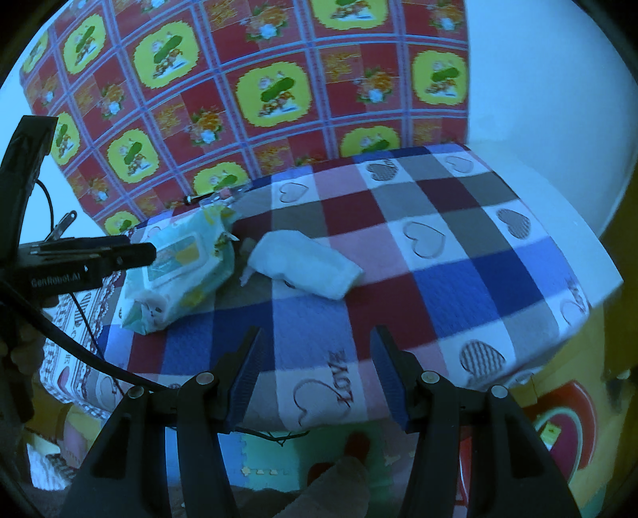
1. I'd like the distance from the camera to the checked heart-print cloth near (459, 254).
Approximately 24.3 centimeters.
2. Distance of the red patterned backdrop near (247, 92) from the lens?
I'd say 30.7 centimeters.
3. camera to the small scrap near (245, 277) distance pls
Roughly 28.7 centimeters from the viewpoint.
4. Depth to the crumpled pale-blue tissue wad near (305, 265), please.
The camera is 24.9 centimeters from the crumpled pale-blue tissue wad near (305, 265).
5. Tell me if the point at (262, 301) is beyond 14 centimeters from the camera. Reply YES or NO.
YES
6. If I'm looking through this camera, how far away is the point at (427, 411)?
Looks like 6.4 centimeters.
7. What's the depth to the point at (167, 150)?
Depth: 35.2 centimeters.
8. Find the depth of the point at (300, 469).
69.0 centimeters.
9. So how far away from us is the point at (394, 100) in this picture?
I'd estimate 34.1 centimeters.
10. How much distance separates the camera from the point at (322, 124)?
It's about 37.2 centimeters away.
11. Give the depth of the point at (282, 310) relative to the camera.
It's 24.9 centimeters away.
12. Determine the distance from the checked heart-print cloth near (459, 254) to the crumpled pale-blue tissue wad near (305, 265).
That's roughly 17.1 centimeters.
